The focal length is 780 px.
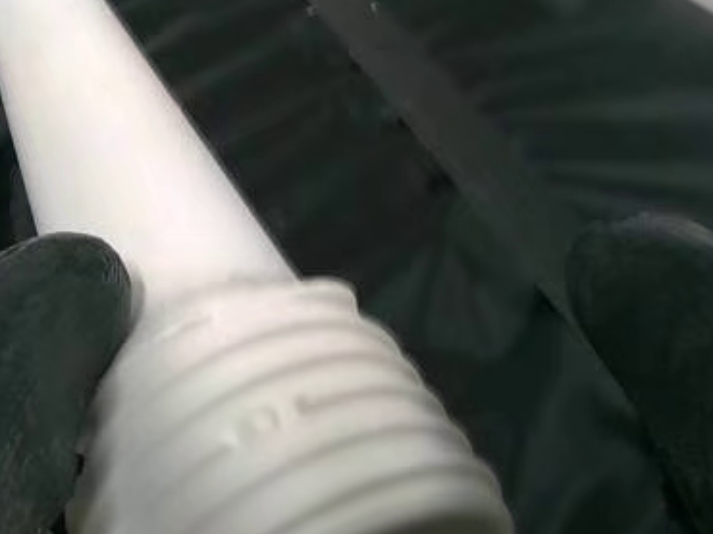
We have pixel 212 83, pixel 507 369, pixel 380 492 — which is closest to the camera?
pixel 380 492

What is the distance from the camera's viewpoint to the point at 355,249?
0.141 metres

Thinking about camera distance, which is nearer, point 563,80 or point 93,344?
point 93,344

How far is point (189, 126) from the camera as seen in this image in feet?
0.428

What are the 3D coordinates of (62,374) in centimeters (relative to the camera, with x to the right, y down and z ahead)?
(-2.8, 1.0, 7.4)

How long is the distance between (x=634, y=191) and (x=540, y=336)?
1.82 inches

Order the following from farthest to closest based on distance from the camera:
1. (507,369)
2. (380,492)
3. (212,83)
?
(212,83) > (507,369) > (380,492)

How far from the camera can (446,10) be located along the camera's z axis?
208mm

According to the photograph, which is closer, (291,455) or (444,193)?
(291,455)

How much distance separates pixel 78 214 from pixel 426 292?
59 mm

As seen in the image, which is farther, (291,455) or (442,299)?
(442,299)

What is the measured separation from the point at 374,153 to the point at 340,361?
80 mm

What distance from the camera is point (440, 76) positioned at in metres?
0.183

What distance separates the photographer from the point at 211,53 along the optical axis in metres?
0.181

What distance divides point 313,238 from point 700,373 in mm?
79

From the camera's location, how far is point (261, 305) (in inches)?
3.63

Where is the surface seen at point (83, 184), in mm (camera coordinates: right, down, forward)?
(-42, -13, 116)

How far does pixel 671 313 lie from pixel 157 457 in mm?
54

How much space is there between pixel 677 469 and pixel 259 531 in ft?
0.139

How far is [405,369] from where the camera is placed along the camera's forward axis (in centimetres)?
9.2

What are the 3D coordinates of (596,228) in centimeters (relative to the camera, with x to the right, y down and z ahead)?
(2.9, -0.5, 9.9)

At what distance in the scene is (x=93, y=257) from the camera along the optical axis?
86 millimetres

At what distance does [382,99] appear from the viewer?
17.3 cm
